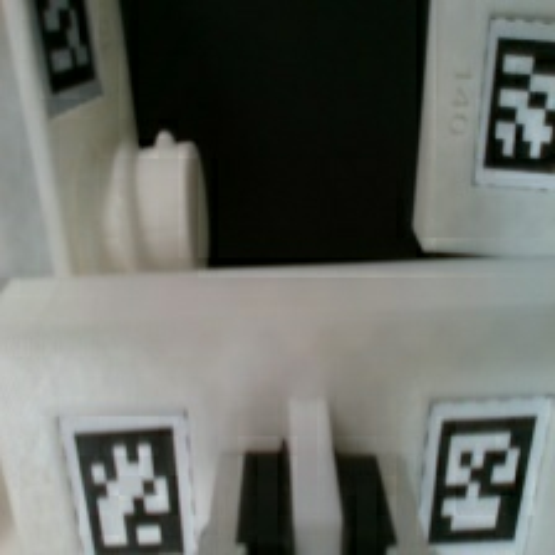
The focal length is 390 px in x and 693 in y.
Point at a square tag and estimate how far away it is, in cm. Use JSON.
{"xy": [130, 476], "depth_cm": 7.5}
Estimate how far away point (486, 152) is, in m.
0.11
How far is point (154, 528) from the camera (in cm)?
7.8
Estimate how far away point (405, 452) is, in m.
0.08
